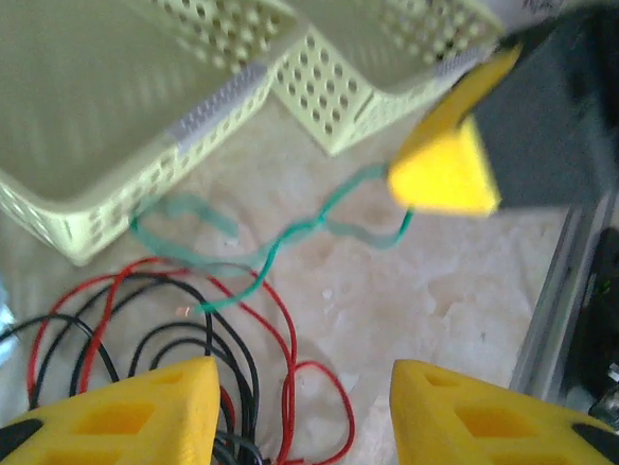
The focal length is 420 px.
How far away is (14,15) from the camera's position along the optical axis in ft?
0.959

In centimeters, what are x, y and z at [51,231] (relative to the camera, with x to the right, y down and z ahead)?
(-12.4, 0.0, 19.6)

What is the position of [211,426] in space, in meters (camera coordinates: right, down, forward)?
(-0.021, 0.041, 0.088)

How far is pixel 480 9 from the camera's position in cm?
38.7

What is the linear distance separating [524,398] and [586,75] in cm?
11.4

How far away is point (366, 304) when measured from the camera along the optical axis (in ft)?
0.955

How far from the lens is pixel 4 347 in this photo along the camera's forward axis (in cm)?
18.6

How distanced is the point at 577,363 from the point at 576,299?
60mm

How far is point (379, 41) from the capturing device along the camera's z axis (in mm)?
442

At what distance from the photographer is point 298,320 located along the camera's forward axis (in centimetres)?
26.8

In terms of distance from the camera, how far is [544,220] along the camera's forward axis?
0.405m

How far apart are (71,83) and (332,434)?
288 millimetres

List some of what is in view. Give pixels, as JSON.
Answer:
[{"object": "thin red wire", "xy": [294, 338]}, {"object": "black wire", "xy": [180, 325]}, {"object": "wavy green wire", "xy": [272, 250]}]

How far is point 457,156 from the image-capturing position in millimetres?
139

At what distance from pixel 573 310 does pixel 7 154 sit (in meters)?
0.442

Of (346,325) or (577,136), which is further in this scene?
(346,325)

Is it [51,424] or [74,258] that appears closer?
[51,424]

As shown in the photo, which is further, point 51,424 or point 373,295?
point 373,295
